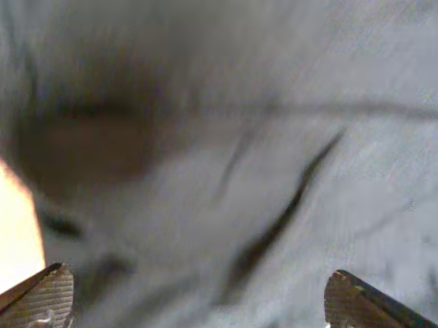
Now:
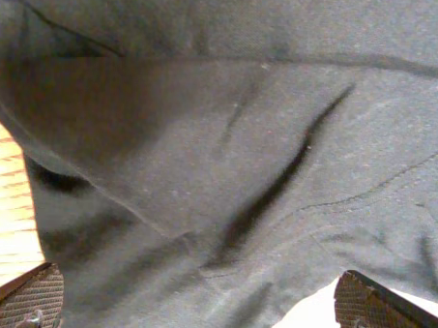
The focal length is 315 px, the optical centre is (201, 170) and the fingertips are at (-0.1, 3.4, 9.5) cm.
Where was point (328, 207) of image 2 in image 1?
[329, 245]
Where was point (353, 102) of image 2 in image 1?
[347, 144]
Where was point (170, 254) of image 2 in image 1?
[175, 296]
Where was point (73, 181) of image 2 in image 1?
[80, 230]
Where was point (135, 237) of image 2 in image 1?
[141, 280]
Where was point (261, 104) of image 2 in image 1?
[257, 150]
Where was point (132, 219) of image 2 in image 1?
[136, 262]
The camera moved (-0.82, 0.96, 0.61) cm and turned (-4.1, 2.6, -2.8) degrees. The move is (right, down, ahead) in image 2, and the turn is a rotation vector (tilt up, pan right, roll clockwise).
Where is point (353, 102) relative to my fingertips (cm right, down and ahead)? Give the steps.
Same point in image 1: (347, 144)
Lens distortion: small
Corrected for the turn = (347, 144) rotated by (4.1, -2.6, 2.8) degrees = (333, 129)
Shift in y = 129 - 102 = 27 px
Pixels from centre = 129 - 170 = -41 px
Depth = (focal length * move down - pixels from centre * move ahead) / shift = (315 * 0.96 - (-41) * 0.61) / 27 = (302.4 - (-25.01)) / 27 = 327.41 / 27 = 12.1 cm
Right of the camera = (x - centre x) * depth / focal length = (353 - 201) * 12.1 / 315 = 5.8 cm
Down from the camera = (y - centre y) * depth / focal length = (102 - 170) * 12.1 / 315 = -2.6 cm
Offset = (right, down, depth) - fingertips = (5.8, -2.6, 12.1) - (-0.1, 3.4, 9.5) = (5.9, -6.0, 2.6) cm
Between the fingers? no
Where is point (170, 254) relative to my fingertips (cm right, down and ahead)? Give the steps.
Same point in image 1: (175, 296)
Lens distortion: small
Corrected for the turn = (175, 296) rotated by (4.1, -2.6, 2.8) degrees = (156, 269)
Shift in y = 269 - 254 = 15 px
Pixels from centre = 269 - 170 = 99 px
Depth = (focal length * move down - pixels from centre * move ahead) / shift = (315 * 0.96 - 99 * 0.61) / 15 = (302.4 - 60.39) / 15 = 242.01 / 15 = 16.1 cm
Right of the camera = (x - centre x) * depth / focal length = (170 - 201) * 16.1 / 315 = -1.6 cm
Down from the camera = (y - centre y) * depth / focal length = (254 - 170) * 16.1 / 315 = 4.3 cm
Offset = (right, down, depth) - fingertips = (-1.6, 4.3, 16.1) - (-0.1, 3.4, 9.5) = (-1.5, 0.9, 6.6) cm
Between the fingers? no
